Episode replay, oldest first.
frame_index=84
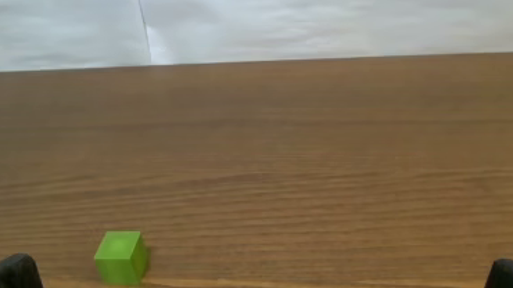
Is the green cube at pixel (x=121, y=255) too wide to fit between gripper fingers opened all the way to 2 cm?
Yep.
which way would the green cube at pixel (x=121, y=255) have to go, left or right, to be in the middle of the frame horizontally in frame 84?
right
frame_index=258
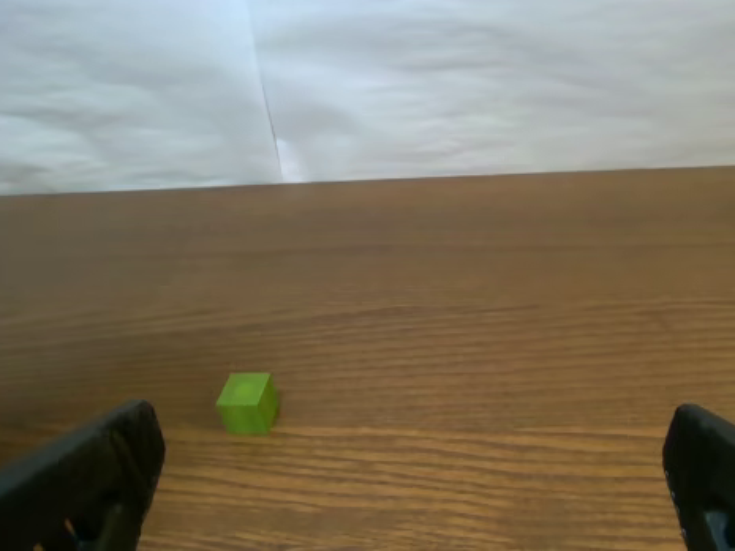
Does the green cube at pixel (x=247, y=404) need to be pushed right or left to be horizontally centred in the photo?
right
